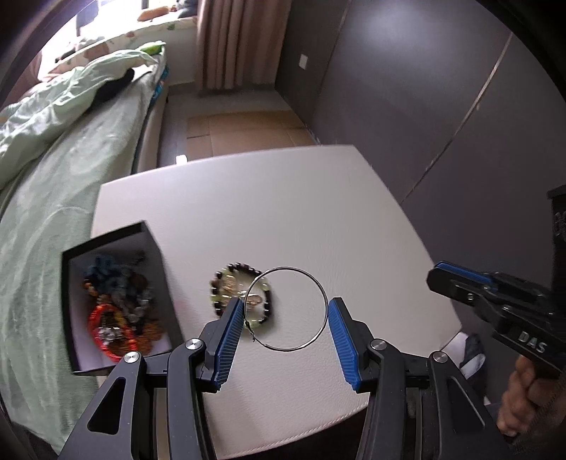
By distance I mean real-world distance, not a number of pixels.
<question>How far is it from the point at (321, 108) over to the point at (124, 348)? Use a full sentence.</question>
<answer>The straight-line distance between the point at (321, 108) and the point at (124, 348) is 1210 mm.</answer>
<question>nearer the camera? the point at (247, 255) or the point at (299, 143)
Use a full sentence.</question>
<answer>Out of the point at (247, 255) and the point at (299, 143), closest to the camera is the point at (247, 255).</answer>
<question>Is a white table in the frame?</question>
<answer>Yes.</answer>
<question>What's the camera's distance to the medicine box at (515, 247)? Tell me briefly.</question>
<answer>I can't find the medicine box in this picture.</answer>
